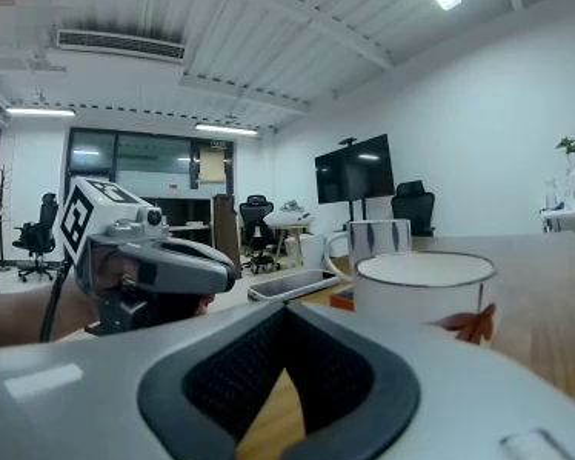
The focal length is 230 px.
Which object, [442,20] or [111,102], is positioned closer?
[442,20]

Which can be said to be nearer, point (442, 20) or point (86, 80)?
point (442, 20)

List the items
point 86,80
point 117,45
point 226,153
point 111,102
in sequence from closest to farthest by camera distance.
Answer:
1. point 117,45
2. point 86,80
3. point 111,102
4. point 226,153

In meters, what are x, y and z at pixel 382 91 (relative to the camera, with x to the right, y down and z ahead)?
(1.362, -1.925, 2.762)

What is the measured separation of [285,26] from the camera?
202.9 cm

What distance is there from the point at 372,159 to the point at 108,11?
11.463 ft

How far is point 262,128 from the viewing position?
4.918 metres

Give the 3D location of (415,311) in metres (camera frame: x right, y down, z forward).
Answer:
(0.055, 0.037, 0.092)

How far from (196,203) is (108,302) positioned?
7.157 ft

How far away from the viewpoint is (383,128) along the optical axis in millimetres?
2833

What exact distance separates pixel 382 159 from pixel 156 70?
9.624 feet

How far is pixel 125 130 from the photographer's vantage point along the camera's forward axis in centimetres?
389.0

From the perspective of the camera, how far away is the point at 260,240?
12.168 feet

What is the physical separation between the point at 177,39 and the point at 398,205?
337.3cm

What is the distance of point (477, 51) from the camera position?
5.385ft

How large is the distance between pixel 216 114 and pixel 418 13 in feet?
12.964

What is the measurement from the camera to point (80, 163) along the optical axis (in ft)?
11.800

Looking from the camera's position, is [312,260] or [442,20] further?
[312,260]

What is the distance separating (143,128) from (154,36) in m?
2.514

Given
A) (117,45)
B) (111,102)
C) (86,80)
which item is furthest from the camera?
(111,102)

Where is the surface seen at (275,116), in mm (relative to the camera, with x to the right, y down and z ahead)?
(-247, -2366, 4435)

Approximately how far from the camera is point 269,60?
8.810ft

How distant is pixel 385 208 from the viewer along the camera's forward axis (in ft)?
9.546
